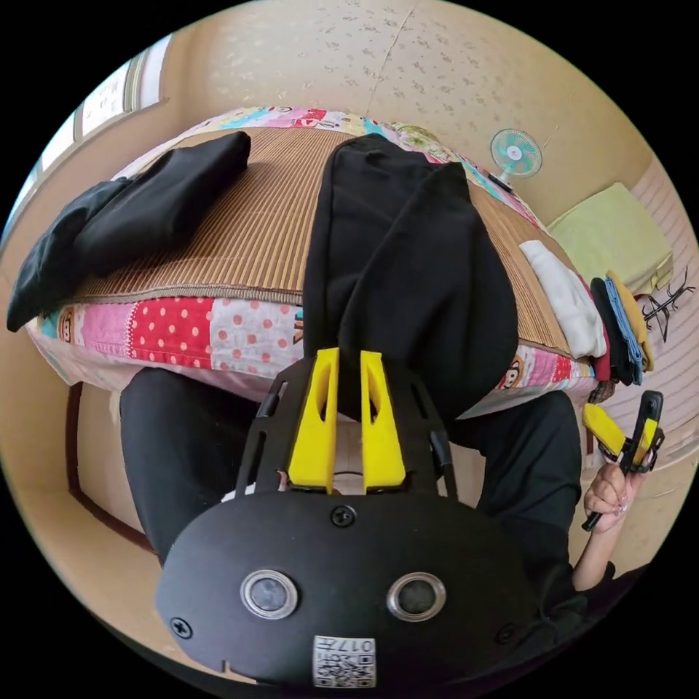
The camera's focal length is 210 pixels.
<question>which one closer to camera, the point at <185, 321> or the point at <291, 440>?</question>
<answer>The point at <291, 440></answer>
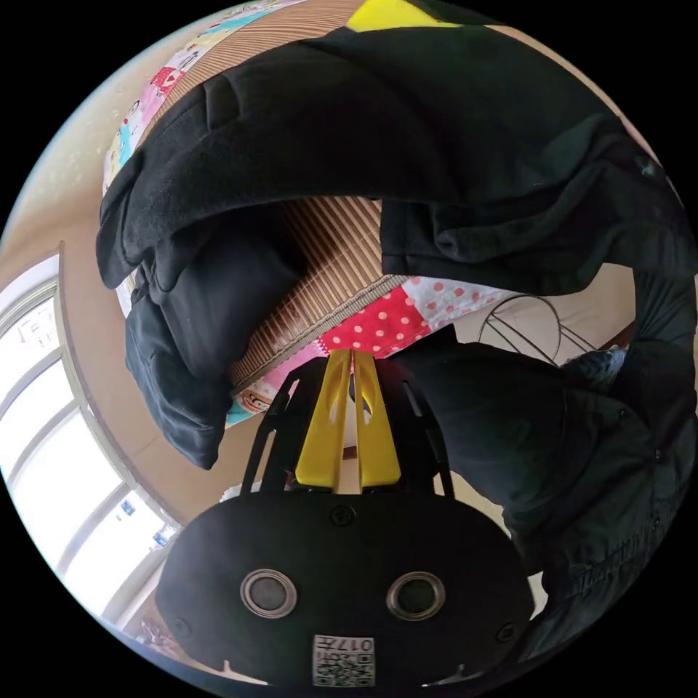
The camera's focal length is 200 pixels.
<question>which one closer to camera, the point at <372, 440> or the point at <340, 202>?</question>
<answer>The point at <372, 440></answer>
